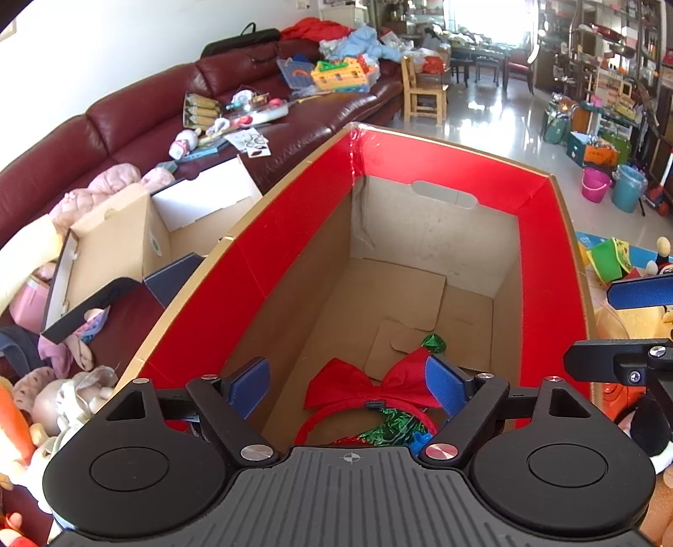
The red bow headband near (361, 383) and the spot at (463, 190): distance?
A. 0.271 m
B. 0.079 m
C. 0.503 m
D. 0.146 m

A

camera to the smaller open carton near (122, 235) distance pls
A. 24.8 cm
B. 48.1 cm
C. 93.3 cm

B

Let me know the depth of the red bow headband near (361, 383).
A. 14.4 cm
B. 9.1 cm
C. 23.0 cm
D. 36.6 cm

D

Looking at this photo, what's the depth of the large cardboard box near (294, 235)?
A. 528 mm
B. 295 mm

B

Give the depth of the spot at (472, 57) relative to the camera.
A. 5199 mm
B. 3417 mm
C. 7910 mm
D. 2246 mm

B

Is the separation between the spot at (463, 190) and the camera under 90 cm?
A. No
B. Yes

B

